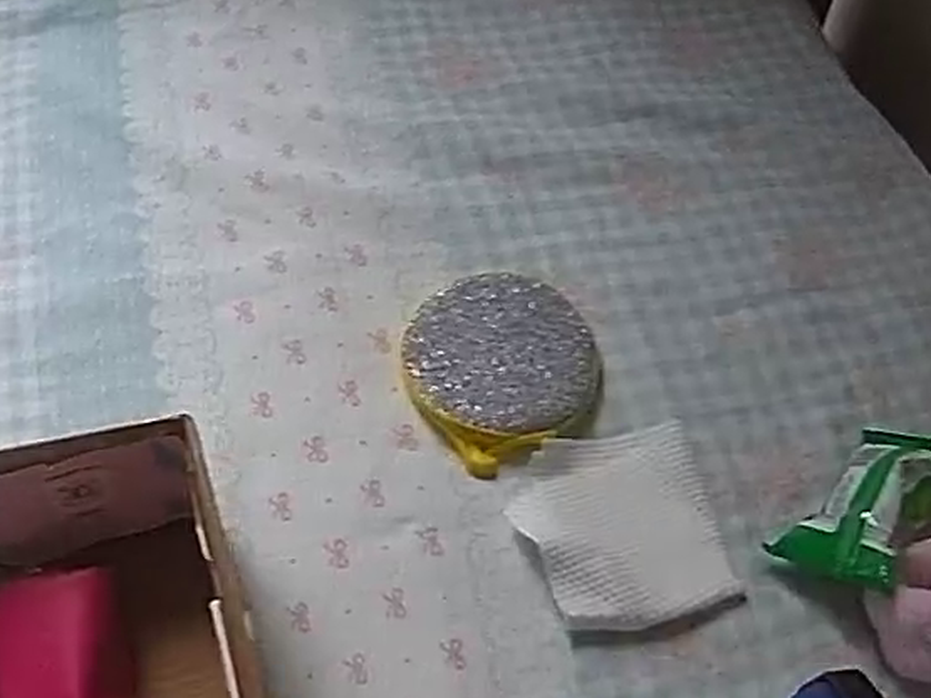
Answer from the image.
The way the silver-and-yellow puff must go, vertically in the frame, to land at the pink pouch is down.
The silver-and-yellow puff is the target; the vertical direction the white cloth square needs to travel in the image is up.
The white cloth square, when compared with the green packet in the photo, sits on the left.
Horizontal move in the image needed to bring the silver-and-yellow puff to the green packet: right.
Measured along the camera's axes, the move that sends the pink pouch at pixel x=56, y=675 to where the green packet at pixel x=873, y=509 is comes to 39cm right, 7cm up and 1cm forward.
